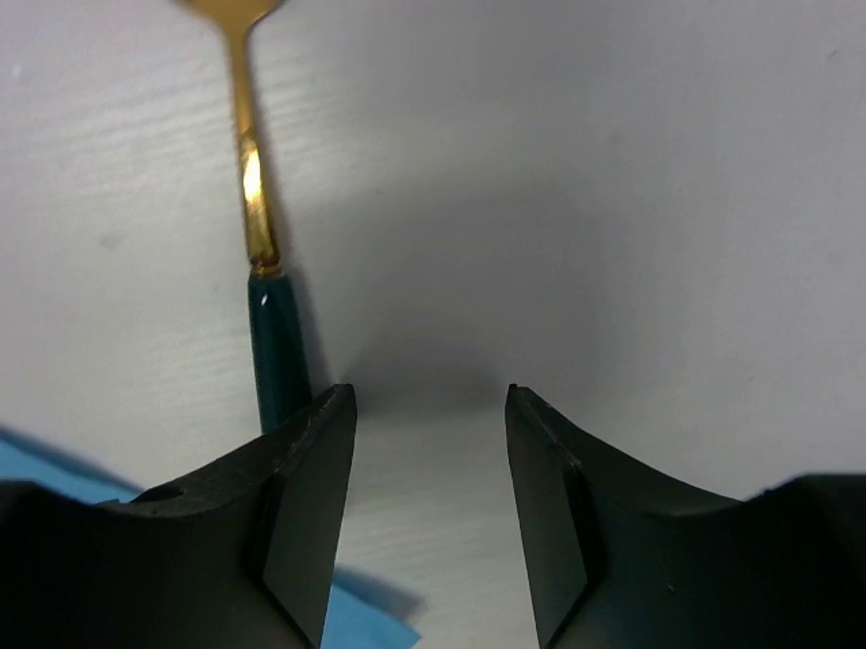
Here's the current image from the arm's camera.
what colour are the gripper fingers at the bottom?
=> black
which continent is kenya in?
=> kenya is in africa.
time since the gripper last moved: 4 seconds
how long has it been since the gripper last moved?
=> it's been 4 seconds since the gripper last moved.
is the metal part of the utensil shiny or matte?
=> it's shiny, with bright reflections along the metal.
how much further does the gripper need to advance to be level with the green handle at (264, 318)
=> about 8 millimeters
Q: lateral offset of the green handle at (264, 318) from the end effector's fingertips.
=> left by 42 millimeters
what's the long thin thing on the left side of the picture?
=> a piece of cutlery
